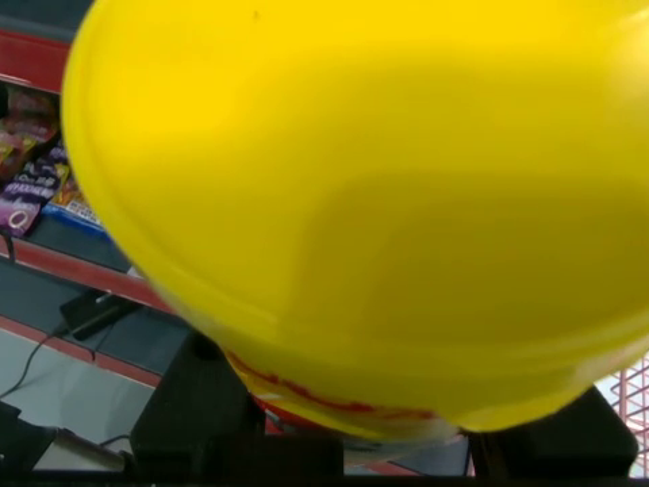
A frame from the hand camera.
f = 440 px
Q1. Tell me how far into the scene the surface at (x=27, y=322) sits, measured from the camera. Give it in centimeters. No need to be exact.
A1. 112 centimeters

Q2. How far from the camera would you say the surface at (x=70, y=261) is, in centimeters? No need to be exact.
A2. 73 centimeters

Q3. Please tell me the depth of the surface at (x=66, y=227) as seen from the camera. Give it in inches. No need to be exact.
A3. 30 inches

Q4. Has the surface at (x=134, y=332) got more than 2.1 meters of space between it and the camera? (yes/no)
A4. No

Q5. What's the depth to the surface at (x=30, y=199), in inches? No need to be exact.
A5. 31 inches

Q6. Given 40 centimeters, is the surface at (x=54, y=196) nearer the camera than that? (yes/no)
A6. No

